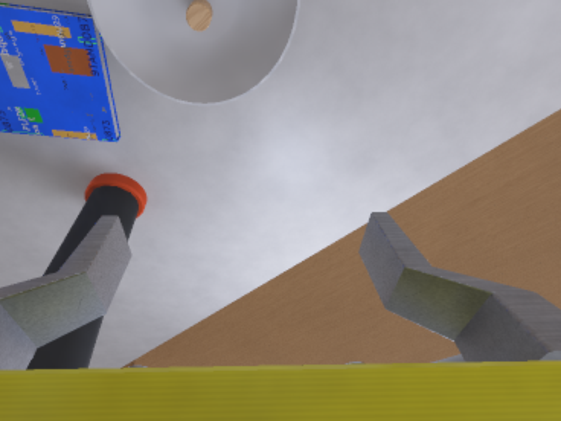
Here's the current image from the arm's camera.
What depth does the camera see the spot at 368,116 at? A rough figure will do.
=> Approximately 387mm.
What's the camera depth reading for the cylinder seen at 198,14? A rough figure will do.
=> Approximately 239mm.
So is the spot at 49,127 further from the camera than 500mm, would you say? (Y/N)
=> N.
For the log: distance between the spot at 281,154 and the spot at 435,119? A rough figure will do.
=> Approximately 218mm.
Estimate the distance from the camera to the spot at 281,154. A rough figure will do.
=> Approximately 410mm.
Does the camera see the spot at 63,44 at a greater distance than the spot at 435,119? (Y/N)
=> N.
